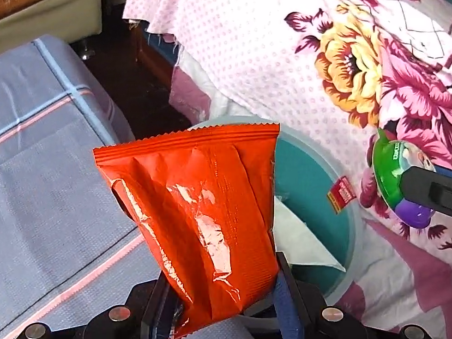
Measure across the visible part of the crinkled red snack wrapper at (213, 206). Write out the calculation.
True size ≈ 7.2 cm
Edges: (182, 131), (253, 303)
Apparent size = √((253 - 182)² + (303 - 131)²) = 186 px
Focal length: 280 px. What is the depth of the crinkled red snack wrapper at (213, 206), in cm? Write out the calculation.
Distance = focal length · true size / apparent size = 280 · 7.2 / 186 = 10.8 cm
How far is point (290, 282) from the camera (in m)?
0.095
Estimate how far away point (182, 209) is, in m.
0.102
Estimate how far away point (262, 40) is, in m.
0.321
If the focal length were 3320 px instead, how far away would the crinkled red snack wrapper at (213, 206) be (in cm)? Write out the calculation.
Distance = focal length · true size / apparent size = 3320 · 7.2 / 186 = 128.5 cm
